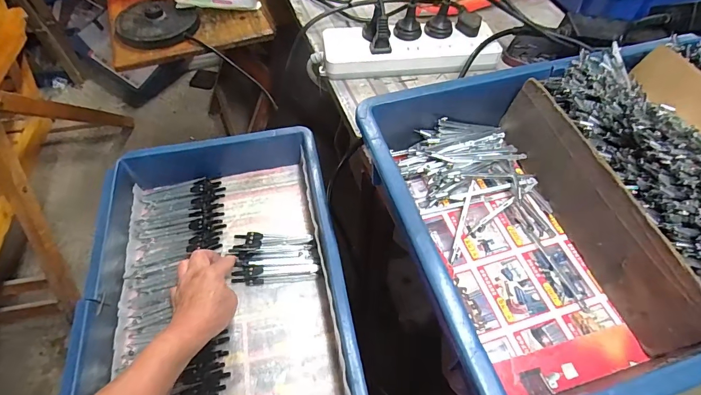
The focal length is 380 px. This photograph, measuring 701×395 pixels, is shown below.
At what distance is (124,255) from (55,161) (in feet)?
3.17

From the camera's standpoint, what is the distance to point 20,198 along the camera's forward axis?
2.538 ft

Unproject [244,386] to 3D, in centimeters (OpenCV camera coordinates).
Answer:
(-12.2, 21.6, 43.2)

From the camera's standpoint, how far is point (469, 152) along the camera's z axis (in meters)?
0.38

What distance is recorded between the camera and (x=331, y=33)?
487 millimetres

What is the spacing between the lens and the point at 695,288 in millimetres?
253

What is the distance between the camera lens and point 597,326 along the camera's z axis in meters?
0.30

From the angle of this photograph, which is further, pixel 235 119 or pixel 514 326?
pixel 235 119

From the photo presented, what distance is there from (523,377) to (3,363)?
118.1 cm

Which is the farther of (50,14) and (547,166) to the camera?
(50,14)

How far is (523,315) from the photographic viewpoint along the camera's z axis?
310 mm

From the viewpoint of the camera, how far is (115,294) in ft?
1.50

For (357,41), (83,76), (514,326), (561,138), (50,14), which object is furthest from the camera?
(83,76)

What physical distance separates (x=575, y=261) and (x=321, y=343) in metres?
0.29

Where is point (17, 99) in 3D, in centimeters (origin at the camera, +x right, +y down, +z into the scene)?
(-65.6, -19.4, 74.1)

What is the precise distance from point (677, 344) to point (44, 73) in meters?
1.87

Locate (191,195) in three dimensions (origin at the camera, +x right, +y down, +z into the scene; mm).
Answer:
(-237, -4, 560)

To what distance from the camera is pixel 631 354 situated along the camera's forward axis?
0.30 meters

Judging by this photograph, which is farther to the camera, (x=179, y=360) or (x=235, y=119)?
(x=235, y=119)

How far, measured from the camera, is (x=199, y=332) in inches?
14.76

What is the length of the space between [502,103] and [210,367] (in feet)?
1.41

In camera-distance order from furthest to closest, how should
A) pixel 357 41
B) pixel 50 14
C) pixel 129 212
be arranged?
pixel 50 14 → pixel 129 212 → pixel 357 41

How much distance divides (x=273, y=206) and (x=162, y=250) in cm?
16.3
